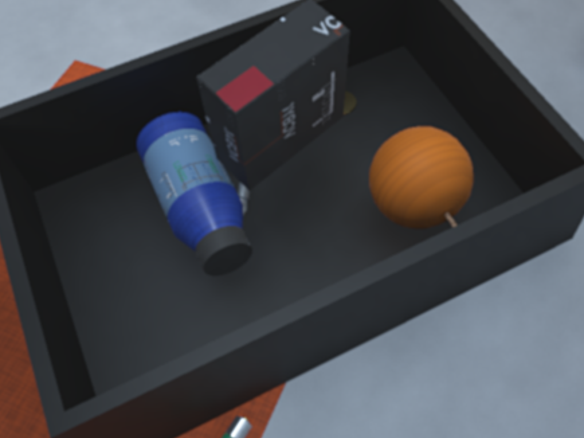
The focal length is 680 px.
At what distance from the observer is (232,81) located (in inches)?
13.35

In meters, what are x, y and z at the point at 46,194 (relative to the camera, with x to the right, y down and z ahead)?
(-0.162, -0.017, 0.457)

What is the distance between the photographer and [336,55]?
36.2 centimetres

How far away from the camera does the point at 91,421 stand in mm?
306

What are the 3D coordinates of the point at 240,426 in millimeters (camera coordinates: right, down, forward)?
(-26, 108, 361)

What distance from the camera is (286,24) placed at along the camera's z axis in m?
0.354

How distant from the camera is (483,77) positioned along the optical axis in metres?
0.413

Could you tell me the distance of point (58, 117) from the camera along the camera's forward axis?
0.416 meters

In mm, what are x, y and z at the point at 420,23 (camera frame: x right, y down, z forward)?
(90, -136, 462)

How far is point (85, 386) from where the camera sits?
367 mm

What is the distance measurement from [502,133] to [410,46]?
0.373 feet

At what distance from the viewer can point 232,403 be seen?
369 millimetres

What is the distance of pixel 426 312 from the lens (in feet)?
1.297

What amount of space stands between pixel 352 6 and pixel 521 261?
20.0 cm
